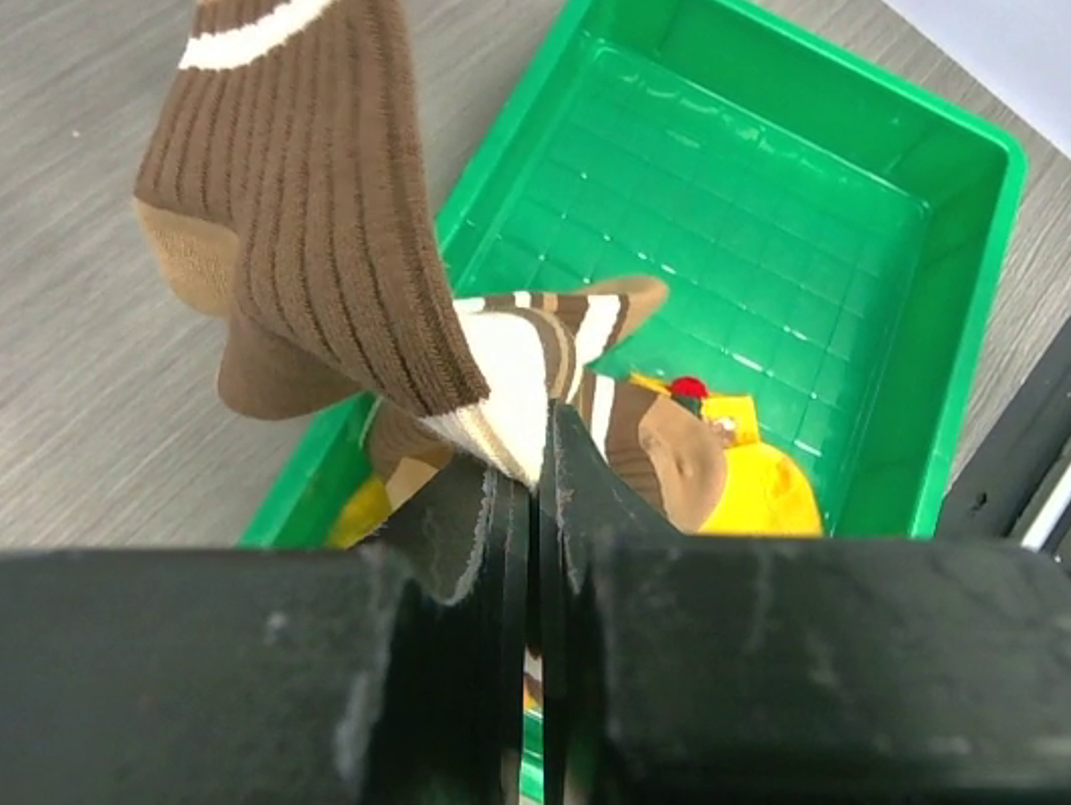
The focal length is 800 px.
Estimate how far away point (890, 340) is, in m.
0.421
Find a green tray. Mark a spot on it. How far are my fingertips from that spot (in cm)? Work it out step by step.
Where the fingertips would meet: at (531, 421), depth ≈ 14.9 cm
Green tray: at (750, 138), depth ≈ 45.2 cm
Ahead = object depth - fingertip depth = 45.2 - 14.9 = 30.3 cm
Right of the fingertips ≈ 11.8 cm
Down from the fingertips ≈ -12.4 cm
Straight-line distance = √(ahead² + right² + down²) = √(30.3² + 11.8² + (-12.4)²) = 34.8 cm
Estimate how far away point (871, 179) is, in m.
0.457
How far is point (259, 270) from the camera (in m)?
0.113
